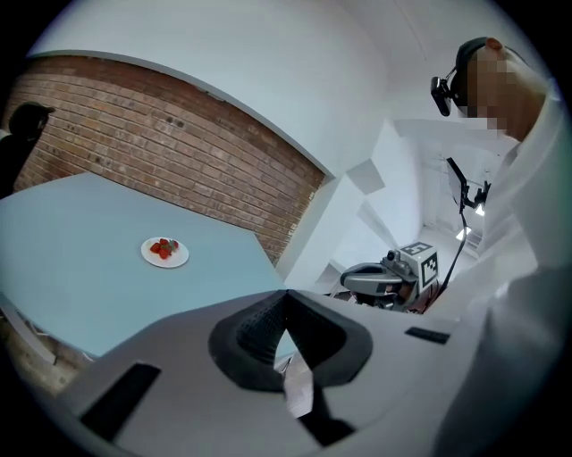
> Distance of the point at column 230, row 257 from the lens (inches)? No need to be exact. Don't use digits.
Twenty-one inches
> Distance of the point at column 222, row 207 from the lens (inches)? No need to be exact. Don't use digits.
Thirty-three inches
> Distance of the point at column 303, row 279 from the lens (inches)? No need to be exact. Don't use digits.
Forty-eight inches
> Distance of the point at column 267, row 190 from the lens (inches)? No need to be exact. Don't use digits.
Thirty-seven inches
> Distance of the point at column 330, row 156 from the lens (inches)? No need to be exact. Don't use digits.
Thirty-five inches
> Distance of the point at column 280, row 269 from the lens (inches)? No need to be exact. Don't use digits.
Forty-seven inches
